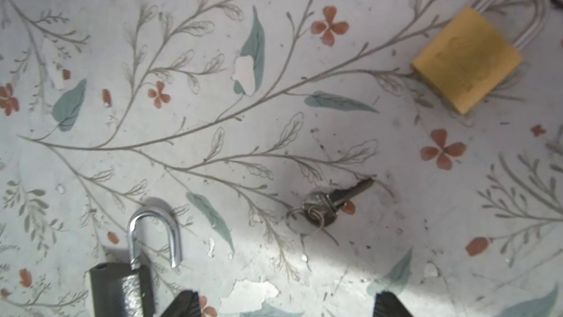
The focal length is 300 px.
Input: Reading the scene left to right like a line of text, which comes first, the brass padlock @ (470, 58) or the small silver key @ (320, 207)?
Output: The small silver key
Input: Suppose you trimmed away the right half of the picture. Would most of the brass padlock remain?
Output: No
